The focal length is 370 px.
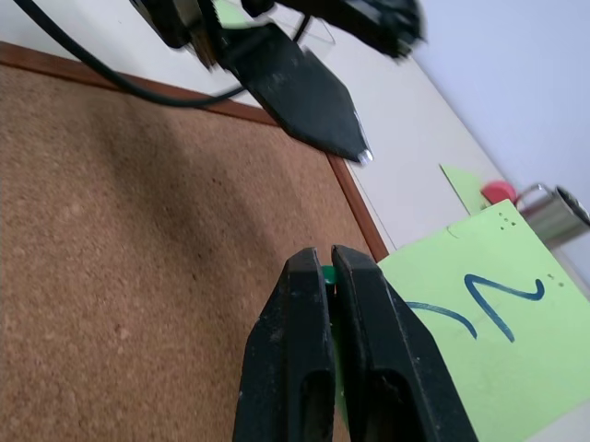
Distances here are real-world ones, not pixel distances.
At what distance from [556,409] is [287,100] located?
0.451 feet

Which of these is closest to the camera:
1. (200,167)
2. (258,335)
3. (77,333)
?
(258,335)

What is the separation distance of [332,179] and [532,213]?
33.7 centimetres

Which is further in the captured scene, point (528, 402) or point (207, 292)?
point (207, 292)

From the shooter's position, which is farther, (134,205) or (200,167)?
(200,167)

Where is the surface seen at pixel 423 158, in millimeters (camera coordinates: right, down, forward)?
(177, -84, 478)

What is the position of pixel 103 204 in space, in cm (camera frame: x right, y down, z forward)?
(-9.5, -0.9, 18.4)

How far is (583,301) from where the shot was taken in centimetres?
14.4

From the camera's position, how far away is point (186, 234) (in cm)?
20.1

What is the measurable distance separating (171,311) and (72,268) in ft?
0.156

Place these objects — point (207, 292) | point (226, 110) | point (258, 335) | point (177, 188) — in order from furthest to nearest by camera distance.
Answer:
point (226, 110)
point (177, 188)
point (207, 292)
point (258, 335)

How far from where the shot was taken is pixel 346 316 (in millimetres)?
76

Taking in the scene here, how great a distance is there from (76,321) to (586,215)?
566 millimetres

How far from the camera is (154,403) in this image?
14.6 cm

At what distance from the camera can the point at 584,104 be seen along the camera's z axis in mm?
568

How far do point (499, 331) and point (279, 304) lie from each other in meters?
0.102

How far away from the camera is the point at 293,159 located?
29.6cm

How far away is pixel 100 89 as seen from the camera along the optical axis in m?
0.227

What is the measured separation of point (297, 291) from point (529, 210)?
528 mm

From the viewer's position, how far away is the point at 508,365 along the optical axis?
0.419 ft

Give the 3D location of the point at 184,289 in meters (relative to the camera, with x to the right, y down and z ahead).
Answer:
(-0.053, 0.034, 0.182)

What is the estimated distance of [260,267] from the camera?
21.5 cm

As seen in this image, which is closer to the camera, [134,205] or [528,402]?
[528,402]
